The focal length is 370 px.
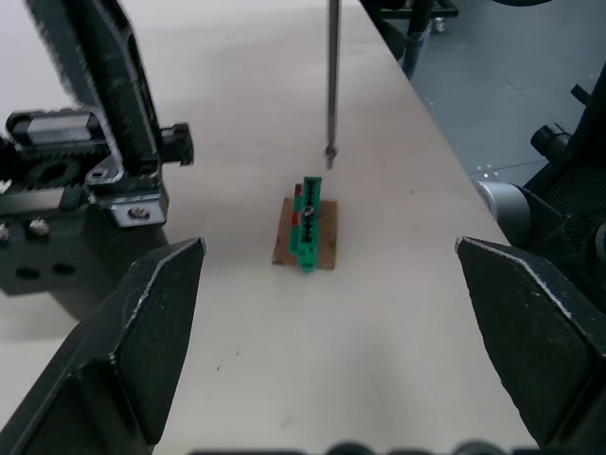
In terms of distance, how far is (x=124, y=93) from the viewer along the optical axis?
9.6 cm

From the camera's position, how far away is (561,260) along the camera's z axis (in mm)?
263

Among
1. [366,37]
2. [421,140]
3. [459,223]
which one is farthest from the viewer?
[366,37]

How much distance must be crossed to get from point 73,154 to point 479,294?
12.9 centimetres

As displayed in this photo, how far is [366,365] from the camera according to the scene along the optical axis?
5.35 inches

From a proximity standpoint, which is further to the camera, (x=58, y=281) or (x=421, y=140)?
(x=421, y=140)

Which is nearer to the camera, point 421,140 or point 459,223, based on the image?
point 459,223

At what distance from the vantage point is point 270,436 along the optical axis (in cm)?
12.0

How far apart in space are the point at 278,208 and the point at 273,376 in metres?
0.08

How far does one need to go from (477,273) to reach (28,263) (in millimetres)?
120

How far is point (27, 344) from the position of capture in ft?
0.45

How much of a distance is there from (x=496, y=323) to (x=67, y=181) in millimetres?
125

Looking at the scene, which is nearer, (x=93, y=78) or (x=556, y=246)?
(x=93, y=78)

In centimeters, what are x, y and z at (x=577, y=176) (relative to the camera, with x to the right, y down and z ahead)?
(40.6, -7.2, 54.5)

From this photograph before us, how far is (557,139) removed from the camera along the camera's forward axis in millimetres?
506

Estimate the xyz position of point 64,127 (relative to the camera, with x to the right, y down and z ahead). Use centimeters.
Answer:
(-7.9, -3.3, 12.3)

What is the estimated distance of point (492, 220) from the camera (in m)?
0.18

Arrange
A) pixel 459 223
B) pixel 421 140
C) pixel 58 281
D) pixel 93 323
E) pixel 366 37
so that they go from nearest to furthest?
pixel 93 323 < pixel 58 281 < pixel 459 223 < pixel 421 140 < pixel 366 37

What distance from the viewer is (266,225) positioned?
0.18 m

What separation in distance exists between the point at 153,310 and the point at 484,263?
0.07 m

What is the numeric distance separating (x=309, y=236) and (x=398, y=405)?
0.07 m

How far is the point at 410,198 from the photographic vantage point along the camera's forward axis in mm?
193

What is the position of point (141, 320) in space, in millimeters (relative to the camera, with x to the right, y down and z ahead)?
(-28, 16, 63)
